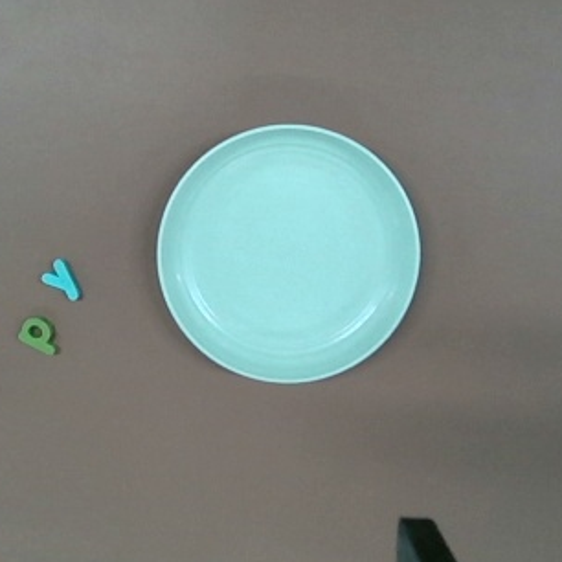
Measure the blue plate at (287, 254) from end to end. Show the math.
True size ≈ 19.8 cm
Edge pixels: (158, 254), (419, 254)
Apparent size = 419 - 158 = 261 px
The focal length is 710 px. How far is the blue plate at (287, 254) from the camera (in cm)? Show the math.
Depth = focal length · true size / apparent size = 710 · 19.8 / 261 = 53.9 cm
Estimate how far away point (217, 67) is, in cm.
54.0
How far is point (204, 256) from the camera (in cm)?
56.2
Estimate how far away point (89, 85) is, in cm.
54.7
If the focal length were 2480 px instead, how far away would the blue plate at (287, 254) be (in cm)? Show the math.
Depth = focal length · true size / apparent size = 2480 · 19.8 / 261 = 188.1 cm
